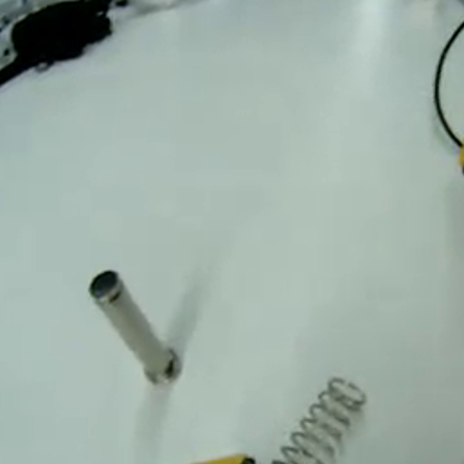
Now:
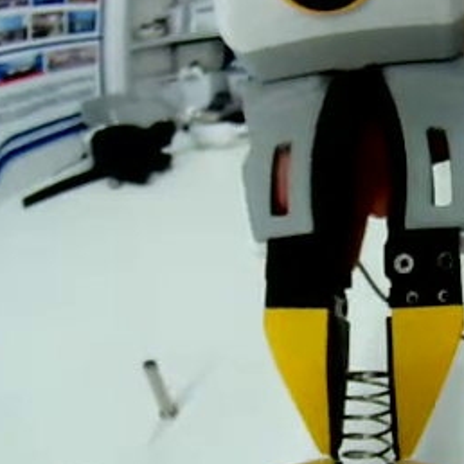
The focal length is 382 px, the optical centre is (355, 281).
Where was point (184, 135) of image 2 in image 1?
[122, 8]
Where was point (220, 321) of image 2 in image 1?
[218, 182]
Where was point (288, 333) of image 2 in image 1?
moved
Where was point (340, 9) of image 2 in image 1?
moved
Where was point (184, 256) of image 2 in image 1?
[142, 111]
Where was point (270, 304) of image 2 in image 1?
moved
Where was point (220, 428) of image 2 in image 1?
[276, 381]
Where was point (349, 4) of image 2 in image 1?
moved
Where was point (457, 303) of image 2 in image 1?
moved
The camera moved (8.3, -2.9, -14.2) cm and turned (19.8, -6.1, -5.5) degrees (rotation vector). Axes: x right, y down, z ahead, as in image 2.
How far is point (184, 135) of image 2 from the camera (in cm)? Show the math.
In image 1: (122, 8)
Lens distortion: too large to triangulate
Depth by eye ≈ 120.5 cm
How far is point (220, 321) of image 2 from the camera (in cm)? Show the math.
In image 1: (218, 182)
Lens distortion: too large to triangulate
Depth by eye ≈ 38.4 cm
